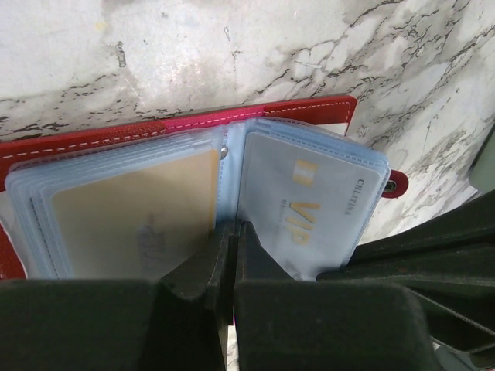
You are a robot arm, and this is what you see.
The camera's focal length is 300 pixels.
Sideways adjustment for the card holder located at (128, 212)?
left 3.2cm
